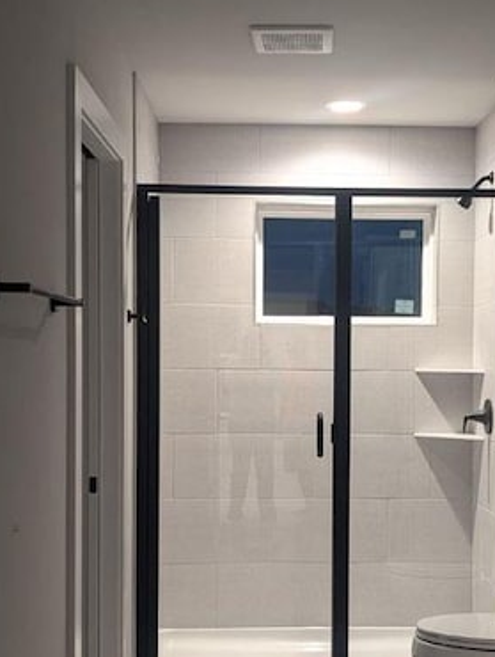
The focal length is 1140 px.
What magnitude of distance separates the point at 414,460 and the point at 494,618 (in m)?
0.81

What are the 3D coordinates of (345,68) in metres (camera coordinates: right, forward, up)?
(0.37, 4.35, 0.98)

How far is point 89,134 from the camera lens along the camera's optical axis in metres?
3.62

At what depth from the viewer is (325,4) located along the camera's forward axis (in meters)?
3.58

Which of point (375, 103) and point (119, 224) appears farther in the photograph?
point (375, 103)

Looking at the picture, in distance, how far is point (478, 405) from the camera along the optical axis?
4.63 m

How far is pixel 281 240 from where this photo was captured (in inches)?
179

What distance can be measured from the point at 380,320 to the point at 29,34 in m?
2.32

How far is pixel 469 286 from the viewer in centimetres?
470

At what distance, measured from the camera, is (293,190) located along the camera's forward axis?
179 inches

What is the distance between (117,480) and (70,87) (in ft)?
5.04

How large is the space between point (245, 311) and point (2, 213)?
7.47 feet

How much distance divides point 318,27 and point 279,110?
4.39 ft

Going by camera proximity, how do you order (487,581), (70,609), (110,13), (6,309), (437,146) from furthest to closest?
(437,146) → (487,581) → (110,13) → (70,609) → (6,309)

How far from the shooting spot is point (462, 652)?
369cm

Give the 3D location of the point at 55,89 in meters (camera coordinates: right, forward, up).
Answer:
(-0.48, 2.92, 0.59)

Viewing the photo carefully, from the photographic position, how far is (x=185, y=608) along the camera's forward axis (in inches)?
179

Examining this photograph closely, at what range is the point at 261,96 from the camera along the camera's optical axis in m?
4.85

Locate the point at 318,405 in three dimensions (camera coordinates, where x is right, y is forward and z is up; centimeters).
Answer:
(29, 454, -31)

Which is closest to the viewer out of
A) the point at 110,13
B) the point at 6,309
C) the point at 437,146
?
the point at 6,309

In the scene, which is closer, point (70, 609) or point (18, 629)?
point (18, 629)

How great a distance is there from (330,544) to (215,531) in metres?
0.46
